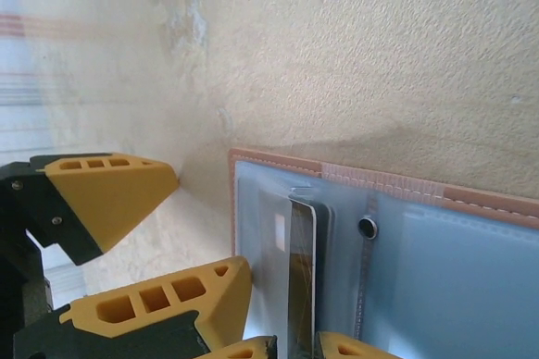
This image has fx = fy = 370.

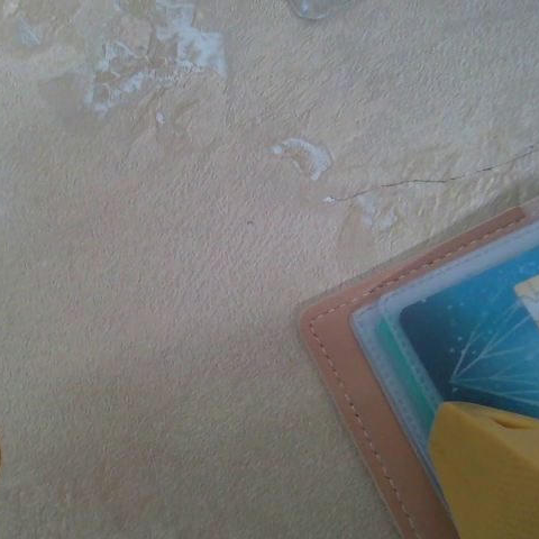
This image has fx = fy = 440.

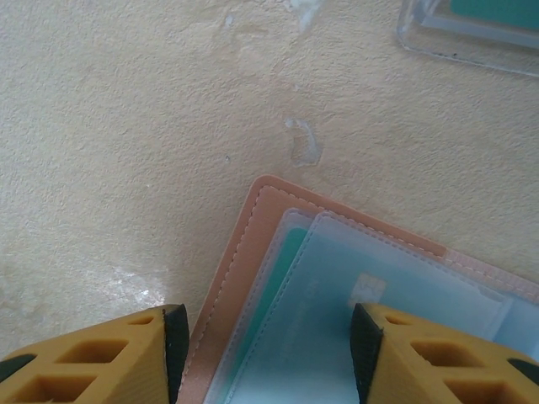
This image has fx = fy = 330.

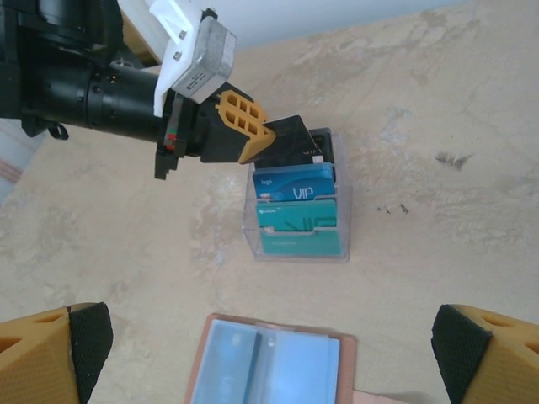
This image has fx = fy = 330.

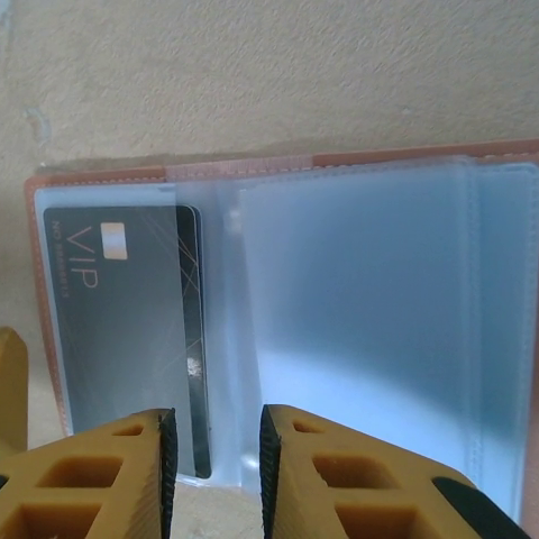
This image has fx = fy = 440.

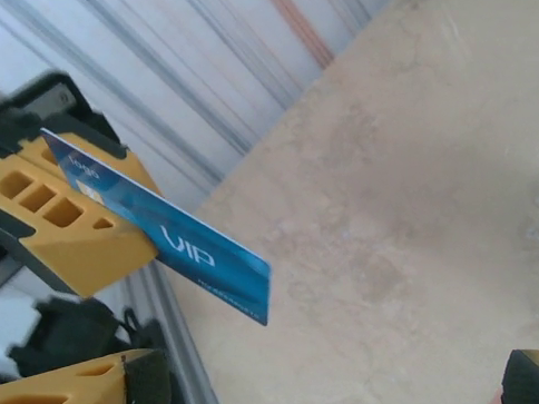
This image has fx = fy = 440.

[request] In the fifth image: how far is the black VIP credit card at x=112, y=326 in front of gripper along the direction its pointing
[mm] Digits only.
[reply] 48
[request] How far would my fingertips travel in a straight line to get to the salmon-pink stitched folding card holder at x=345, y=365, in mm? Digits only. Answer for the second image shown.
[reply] 37
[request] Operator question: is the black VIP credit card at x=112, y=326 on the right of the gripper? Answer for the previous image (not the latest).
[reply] No.
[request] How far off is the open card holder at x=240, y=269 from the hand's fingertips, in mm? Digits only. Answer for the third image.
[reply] 17
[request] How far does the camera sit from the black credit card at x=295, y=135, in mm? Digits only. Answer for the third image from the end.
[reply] 316
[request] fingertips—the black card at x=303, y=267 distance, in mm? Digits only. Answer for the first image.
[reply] 29
